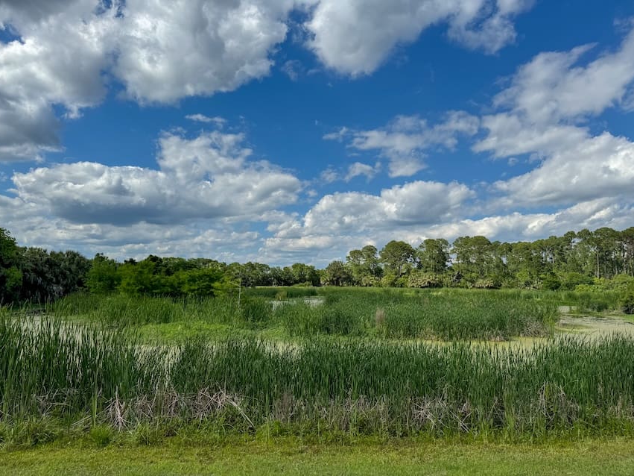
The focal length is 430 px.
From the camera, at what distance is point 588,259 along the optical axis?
170 feet

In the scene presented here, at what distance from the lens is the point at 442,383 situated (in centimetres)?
519

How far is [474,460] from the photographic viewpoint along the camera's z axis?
4007mm

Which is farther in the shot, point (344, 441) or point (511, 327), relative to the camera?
point (511, 327)

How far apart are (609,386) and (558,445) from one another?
3.99 feet

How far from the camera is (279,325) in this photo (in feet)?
44.1

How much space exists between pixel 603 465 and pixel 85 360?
5.63 m

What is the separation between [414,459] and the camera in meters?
4.05

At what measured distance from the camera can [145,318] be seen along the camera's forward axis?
536 inches

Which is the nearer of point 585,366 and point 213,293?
point 585,366

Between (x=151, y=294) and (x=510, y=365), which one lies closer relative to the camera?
(x=510, y=365)

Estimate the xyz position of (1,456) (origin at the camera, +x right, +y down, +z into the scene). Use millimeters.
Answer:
(-2929, 2028, 4038)

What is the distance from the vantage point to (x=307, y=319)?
492 inches

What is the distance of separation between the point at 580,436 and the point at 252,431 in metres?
3.57

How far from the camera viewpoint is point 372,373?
521 centimetres

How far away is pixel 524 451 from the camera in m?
4.31

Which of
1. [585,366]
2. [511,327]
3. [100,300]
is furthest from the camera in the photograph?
[100,300]

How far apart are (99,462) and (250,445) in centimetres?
138

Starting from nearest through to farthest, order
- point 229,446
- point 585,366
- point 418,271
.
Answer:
point 229,446
point 585,366
point 418,271

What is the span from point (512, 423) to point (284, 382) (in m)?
2.55

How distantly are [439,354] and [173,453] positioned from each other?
3.77 meters

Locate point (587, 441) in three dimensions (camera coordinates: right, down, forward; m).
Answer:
(2.85, 2.14, 4.57)

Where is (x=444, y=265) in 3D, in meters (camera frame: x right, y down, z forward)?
(15.69, 3.38, 53.36)
